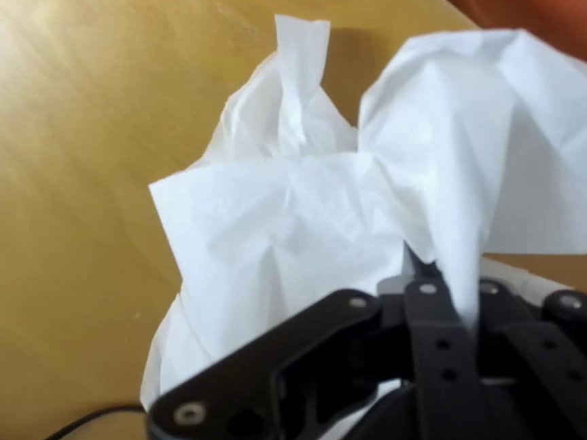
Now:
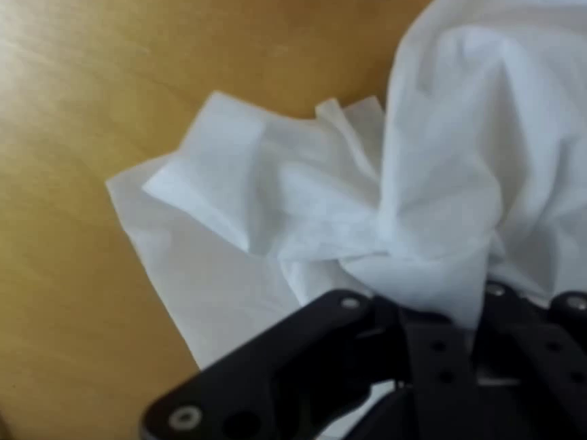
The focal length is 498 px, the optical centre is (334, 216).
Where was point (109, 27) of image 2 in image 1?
[177, 131]
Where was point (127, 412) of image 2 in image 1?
[57, 398]
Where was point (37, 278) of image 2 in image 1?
[43, 270]
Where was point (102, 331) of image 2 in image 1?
[71, 324]
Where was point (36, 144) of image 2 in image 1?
[94, 181]
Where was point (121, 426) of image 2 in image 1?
[45, 410]
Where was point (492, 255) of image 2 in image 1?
moved
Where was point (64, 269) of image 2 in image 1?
[67, 270]
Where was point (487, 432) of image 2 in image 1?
on the gripper
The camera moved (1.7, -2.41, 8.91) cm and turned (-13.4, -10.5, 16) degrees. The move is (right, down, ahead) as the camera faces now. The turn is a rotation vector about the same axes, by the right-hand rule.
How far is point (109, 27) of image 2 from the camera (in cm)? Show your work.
In image 1: (177, 131)
Lens distortion: small
With the camera's turn undone = (177, 131) rotated by (13.4, 10.5, -16) degrees = (232, 48)
Parallax in x = 232 - 109 = 123 px
Pixels from centre = 232 - 334 = -102 px
Depth = (focal length * move right - pixels from centre * move ahead) / parallax = (498 * 1.7 - (-102) * 8.91) / 123 = (846.6 - (-908.82)) / 123 = 1755.42 / 123 = 14.3 cm
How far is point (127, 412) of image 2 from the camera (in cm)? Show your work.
In image 1: (57, 398)
Lens distortion: small
With the camera's turn undone = (57, 398) rotated by (13.4, 10.5, -16) degrees = (216, 315)
Parallax in y = 315 - 412 = -97 px
Pixels from centre = 315 - 216 = 99 px
Depth = (focal length * move down - pixels from centre * move ahead) / parallax = (498 * (-2.41) - 99 * 8.91) / (-97) = (-1200.18 - 882.09) / (-97) = -2082.27 / (-97) = 21.5 cm
